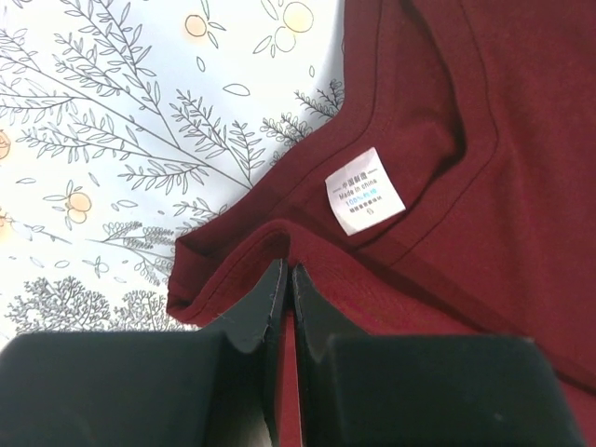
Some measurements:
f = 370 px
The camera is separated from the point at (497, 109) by 6.7 inches.
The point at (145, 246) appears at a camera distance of 7.3 inches.
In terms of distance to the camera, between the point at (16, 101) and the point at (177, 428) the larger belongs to the point at (16, 101).
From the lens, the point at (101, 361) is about 1.3 inches away.
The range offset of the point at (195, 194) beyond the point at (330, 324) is 3.7 inches.
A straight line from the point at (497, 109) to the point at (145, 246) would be 7.2 inches long.
